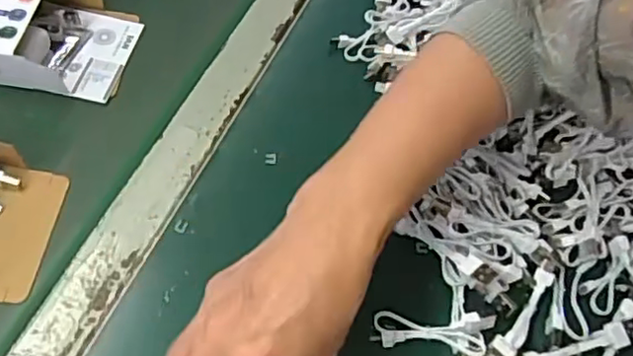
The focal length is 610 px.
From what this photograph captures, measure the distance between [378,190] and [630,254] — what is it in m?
0.218

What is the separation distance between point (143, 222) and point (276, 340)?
6.21 inches

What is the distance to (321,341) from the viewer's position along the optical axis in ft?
1.039

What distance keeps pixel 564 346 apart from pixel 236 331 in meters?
0.217

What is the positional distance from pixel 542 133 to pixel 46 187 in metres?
0.364

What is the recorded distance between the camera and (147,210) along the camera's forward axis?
425 millimetres

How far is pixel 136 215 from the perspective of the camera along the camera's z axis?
42.2 cm

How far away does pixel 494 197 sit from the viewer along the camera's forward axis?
0.452 meters

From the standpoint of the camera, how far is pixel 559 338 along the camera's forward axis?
41.8 centimetres

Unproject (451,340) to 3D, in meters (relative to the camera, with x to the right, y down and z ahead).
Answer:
(0.078, 0.094, 0.399)

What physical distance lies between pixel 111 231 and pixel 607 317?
0.327m

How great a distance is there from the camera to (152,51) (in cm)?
50.0

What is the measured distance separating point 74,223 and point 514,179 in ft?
1.024

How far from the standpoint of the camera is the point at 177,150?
17.74 inches

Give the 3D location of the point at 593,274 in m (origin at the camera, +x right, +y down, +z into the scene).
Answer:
(0.180, 0.060, 0.449)

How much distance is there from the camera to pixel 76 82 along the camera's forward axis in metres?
0.468

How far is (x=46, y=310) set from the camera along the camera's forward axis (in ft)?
1.263

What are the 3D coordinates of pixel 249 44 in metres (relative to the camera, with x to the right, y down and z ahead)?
(-0.058, -0.113, 0.505)
